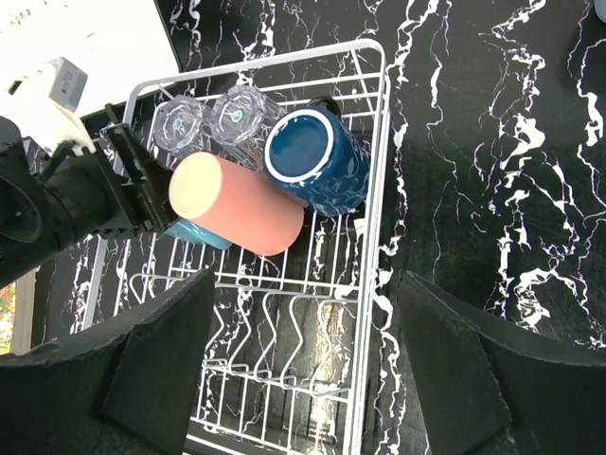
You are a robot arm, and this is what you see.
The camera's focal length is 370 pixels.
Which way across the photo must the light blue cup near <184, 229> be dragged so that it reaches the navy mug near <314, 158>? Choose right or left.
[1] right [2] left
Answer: [1]
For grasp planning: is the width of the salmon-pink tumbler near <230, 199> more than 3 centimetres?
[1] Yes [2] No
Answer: [1]
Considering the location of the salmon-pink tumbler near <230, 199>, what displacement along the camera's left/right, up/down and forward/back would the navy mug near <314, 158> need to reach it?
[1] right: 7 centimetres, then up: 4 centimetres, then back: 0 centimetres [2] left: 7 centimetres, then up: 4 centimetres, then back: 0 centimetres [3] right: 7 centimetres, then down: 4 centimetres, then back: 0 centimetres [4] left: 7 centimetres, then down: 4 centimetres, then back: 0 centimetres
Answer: [4]
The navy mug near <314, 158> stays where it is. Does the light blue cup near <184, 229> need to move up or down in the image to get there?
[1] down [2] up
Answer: [2]
